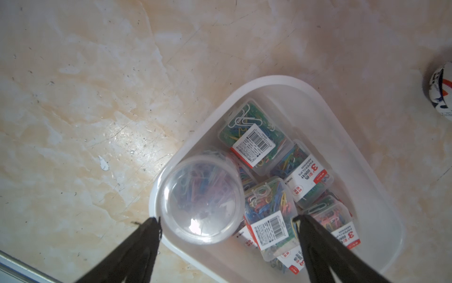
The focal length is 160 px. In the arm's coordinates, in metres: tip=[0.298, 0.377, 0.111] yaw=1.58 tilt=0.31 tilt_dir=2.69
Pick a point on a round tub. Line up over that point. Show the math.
Round tub: pixel (201, 196)
Going straight down, the gripper lands at: (225, 211)
Gap right in the image ≈ -0.016 m
Gap up in the image ≈ 0.010 m
Image right, in the arm's axes = (cos(yaw), sin(yaw)) = (cos(1.58), sin(1.58)) = (-0.009, 1.000)
Image up, in the arm's axes = (-sin(yaw), cos(yaw)) = (-1.000, -0.009)
Move = gap right × image right + gap up × image up = -0.016 × (-0.009, 1.000) + 0.010 × (-1.000, -0.009) = (-0.010, -0.016) m
New position = tip + move = (0.298, 0.377) + (-0.010, -0.016) = (0.288, 0.361) m
Distance to move = √((-0.010)² + (-0.016)²) = 0.019 m
Lined up already (within 0.02 m)? 0.019 < 0.02, so yes
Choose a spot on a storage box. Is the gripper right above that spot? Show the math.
Storage box: pixel (318, 115)
Going straight down, the gripper lands at: (225, 211)
Gap right in the image ≈ 0.082 m
Gap up in the image ≈ 0.062 m
Image right, in the arm's axes = (cos(yaw), sin(yaw)) = (cos(1.58), sin(1.58)) = (-0.009, 1.000)
Image up, in the arm's axes = (-sin(yaw), cos(yaw)) = (-1.000, -0.009)
Move = gap right × image right + gap up × image up = 0.082 × (-0.009, 1.000) + 0.062 × (-1.000, -0.009) = (-0.063, 0.081) m
New position = tip + move = (0.298, 0.377) + (-0.063, 0.081) = (0.235, 0.458) m
Distance to move = √((-0.063)² + 0.081²) = 0.103 m
Lined up (within 0.02 m)? 0.103 ≥ 0.02, so no
